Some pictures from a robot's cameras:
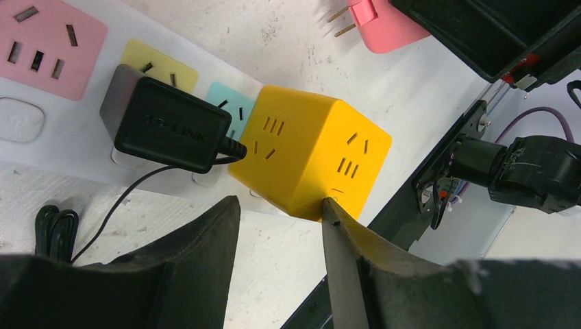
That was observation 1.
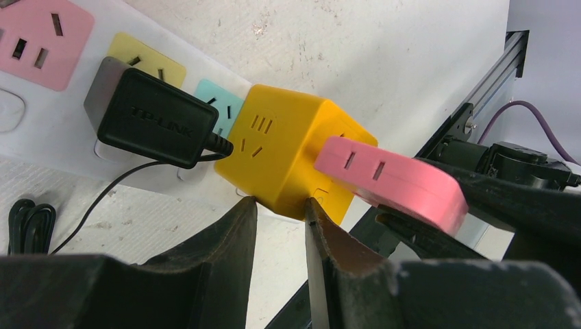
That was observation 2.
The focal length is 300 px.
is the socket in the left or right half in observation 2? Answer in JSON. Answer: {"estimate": "left"}
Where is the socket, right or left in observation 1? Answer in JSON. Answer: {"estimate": "left"}
